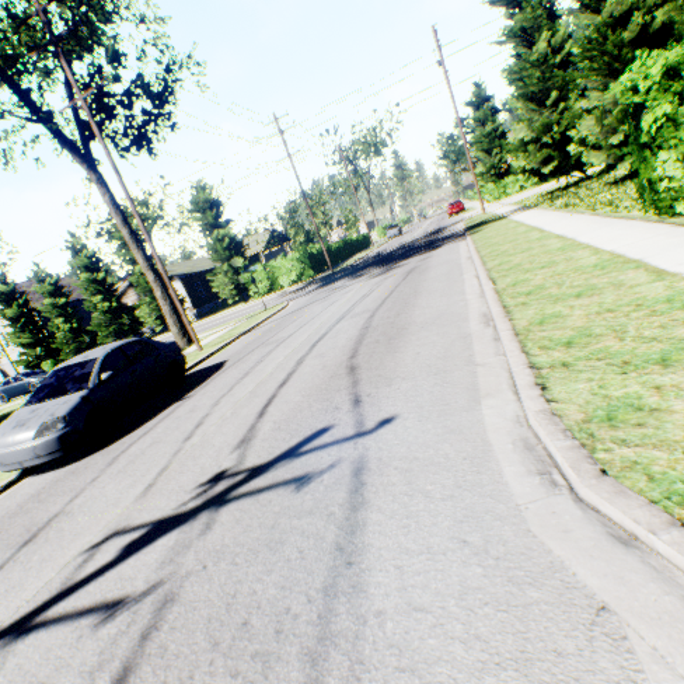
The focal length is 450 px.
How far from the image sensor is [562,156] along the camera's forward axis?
25.4 m

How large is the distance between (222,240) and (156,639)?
3834cm

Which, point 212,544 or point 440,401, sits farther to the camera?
point 440,401

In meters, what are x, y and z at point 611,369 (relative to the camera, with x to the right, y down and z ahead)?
(2.24, 0.24, 3.77)

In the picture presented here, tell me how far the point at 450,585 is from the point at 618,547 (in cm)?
84

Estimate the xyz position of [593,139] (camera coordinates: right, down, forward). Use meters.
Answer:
(9.43, -7.53, 17.53)

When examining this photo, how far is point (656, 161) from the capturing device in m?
8.60

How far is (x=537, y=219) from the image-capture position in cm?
1677

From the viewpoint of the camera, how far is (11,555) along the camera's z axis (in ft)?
15.9

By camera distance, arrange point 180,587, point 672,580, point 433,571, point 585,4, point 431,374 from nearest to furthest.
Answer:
point 672,580, point 433,571, point 180,587, point 431,374, point 585,4

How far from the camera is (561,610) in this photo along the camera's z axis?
195 centimetres

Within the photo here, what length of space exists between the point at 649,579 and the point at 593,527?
0.39m

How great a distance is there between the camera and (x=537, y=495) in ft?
8.98

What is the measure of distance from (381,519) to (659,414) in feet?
6.43

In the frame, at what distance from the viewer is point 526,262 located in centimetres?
959

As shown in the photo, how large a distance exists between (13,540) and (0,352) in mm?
63981

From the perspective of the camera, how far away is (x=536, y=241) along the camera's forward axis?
11814 millimetres

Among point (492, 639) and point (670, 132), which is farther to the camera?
point (670, 132)

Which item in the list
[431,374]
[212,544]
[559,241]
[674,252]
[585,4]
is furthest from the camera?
[585,4]

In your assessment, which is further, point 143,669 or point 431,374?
point 431,374

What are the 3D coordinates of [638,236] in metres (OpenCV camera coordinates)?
(5.23, -1.84, 8.15)

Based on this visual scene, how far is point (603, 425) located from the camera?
9.99 feet

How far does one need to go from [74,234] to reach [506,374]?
1838 inches
